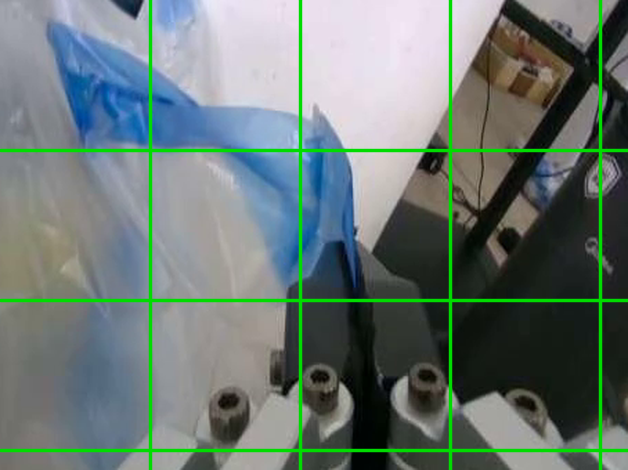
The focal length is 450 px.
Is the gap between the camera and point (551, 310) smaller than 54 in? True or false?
true
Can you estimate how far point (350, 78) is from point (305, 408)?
15.3 in
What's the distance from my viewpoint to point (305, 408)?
3.0 in
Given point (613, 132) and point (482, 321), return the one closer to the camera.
point (613, 132)
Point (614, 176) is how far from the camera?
22.0 in
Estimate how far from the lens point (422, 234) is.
51.4 in
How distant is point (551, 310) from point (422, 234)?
28.4 in
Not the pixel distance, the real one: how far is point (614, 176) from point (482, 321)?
8.9 in
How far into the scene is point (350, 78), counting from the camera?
17.2 in
